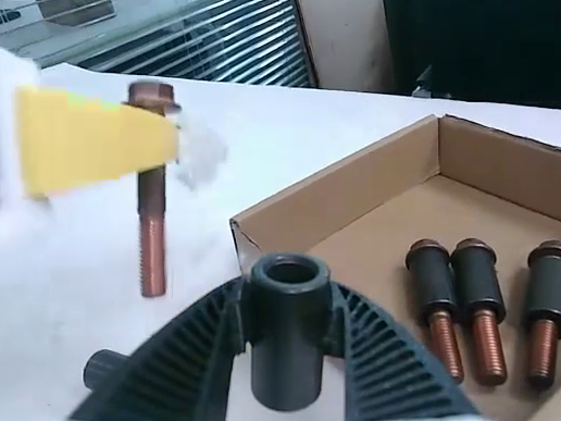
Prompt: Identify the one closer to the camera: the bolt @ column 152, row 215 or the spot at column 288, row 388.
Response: The spot at column 288, row 388, I think.

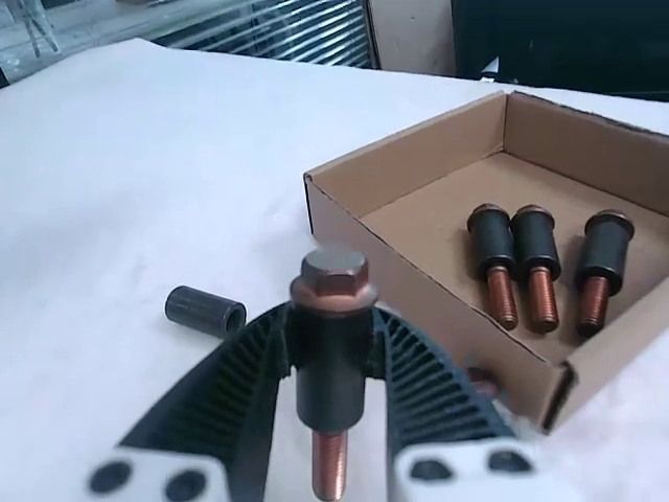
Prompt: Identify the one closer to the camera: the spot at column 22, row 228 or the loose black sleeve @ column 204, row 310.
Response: The loose black sleeve @ column 204, row 310, I think.

